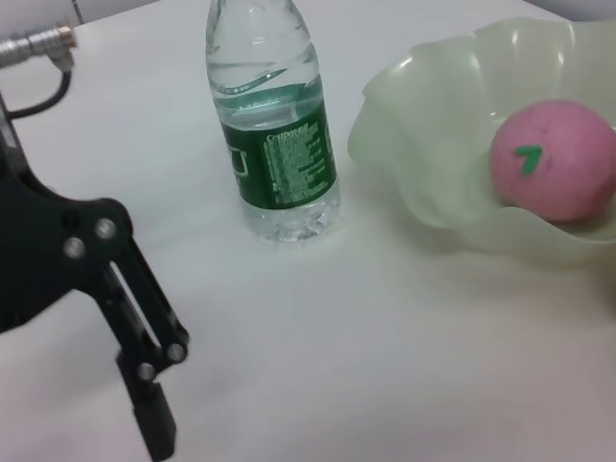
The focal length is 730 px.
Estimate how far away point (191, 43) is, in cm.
69.9
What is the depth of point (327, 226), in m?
0.43
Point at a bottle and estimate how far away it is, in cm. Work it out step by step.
Pixel: (271, 124)
Endpoints: (212, 93), (319, 67)
Size in pixels = sqrt((319 - 212)^2 + (93 - 67)^2) = 110 px
Actual size ≈ 5.8 cm
Depth = focal length * actual size / size in pixels = 730 * 5.8 / 110 = 38.5 cm
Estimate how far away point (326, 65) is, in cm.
61.0
